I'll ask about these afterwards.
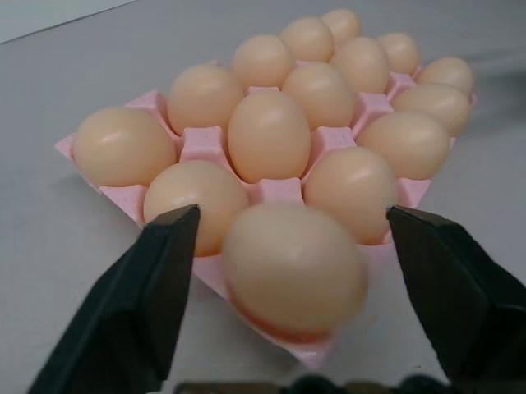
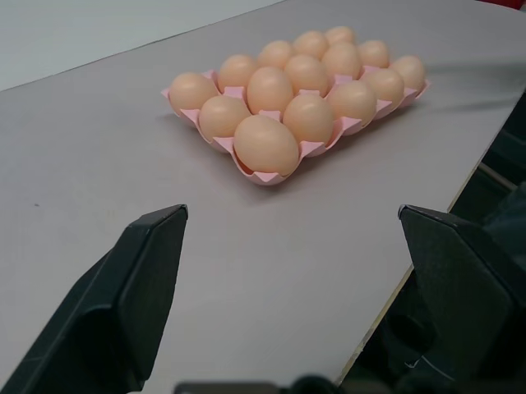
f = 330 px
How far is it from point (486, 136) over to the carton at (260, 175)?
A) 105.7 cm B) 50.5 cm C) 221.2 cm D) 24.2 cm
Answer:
D) 24.2 cm
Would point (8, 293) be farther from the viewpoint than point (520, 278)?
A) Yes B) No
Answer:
A) Yes
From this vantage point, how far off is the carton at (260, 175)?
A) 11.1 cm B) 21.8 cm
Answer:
B) 21.8 cm
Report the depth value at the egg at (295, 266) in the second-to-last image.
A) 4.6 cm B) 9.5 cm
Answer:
B) 9.5 cm
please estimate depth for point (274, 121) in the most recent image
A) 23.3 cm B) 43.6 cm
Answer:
A) 23.3 cm
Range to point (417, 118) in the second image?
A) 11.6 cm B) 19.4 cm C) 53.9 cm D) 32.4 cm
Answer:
D) 32.4 cm
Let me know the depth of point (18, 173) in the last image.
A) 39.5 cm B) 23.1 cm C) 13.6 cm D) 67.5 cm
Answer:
B) 23.1 cm
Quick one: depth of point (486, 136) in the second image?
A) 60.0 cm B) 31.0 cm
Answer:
B) 31.0 cm
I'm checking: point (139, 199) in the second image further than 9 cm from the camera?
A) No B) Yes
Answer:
B) Yes
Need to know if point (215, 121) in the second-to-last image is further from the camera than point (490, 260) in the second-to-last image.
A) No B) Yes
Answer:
B) Yes
